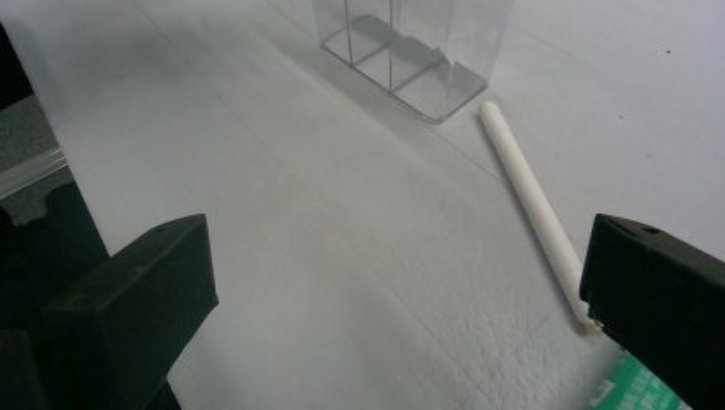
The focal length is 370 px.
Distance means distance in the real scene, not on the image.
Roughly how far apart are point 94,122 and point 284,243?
179 millimetres

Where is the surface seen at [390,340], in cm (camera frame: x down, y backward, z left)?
(6.4, -17.5, -1.4)

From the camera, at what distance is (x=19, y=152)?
1119 mm

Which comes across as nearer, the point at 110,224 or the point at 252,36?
the point at 110,224

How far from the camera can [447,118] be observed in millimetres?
246

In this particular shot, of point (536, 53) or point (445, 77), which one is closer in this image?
point (445, 77)

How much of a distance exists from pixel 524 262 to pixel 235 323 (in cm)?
15.0

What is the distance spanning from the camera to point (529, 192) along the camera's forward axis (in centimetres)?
20.4

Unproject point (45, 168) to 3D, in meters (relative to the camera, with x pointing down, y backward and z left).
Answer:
(-0.106, -1.085, 0.931)

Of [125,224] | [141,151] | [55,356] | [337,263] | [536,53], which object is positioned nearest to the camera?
[55,356]

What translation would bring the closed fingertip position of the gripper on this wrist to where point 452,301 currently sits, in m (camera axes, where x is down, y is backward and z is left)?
(0.041, -0.071, -0.036)

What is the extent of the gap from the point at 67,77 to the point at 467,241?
32.7 centimetres

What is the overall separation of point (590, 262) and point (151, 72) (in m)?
0.321

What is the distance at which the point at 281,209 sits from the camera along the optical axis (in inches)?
8.56

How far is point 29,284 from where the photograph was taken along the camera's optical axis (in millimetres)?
246

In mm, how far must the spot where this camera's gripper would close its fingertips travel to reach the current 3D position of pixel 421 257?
90

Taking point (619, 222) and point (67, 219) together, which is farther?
point (67, 219)

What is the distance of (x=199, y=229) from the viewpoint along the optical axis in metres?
0.082

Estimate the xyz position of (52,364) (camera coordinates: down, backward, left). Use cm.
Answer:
(2.2, -5.1, 4.3)

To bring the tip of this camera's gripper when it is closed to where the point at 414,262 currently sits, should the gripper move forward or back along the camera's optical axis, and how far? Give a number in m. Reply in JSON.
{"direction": "forward", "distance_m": 0.083}

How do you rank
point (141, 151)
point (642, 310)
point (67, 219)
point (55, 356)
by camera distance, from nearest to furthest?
1. point (55, 356)
2. point (642, 310)
3. point (141, 151)
4. point (67, 219)

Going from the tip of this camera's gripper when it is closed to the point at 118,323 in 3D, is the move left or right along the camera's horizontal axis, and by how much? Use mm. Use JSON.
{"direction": "left", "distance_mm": 46}

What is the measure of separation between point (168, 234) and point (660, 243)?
0.099 metres

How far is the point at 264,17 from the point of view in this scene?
0.321 m

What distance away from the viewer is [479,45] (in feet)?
0.700

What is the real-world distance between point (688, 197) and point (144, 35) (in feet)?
1.348

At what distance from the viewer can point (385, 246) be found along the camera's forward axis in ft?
0.659
